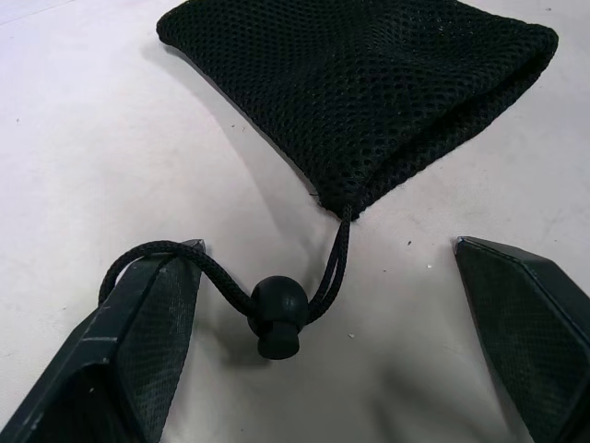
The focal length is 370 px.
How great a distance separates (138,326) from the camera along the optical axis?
63 mm

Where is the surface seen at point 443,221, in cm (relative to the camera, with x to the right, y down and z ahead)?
(4.5, 0.0, 10.9)

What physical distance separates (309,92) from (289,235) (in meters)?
0.050

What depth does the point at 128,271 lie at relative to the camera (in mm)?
74

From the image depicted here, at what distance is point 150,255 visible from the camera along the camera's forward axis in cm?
8.1

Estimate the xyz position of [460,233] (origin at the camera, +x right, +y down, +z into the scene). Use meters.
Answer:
(0.049, 0.003, 0.107)

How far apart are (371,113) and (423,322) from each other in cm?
6.1

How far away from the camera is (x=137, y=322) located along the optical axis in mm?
63

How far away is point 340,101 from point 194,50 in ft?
0.252

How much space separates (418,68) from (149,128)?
9.9cm

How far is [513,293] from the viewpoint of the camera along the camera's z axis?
0.074 m

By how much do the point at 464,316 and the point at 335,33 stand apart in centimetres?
11.2

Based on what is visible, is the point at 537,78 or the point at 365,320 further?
the point at 537,78

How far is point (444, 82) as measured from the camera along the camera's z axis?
11.2 cm

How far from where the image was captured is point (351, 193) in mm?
102

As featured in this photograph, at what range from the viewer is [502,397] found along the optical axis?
0.084m

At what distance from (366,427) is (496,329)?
0.119ft

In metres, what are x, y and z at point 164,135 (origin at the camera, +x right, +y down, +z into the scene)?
(-0.049, -0.033, 0.138)

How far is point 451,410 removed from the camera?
0.083 meters
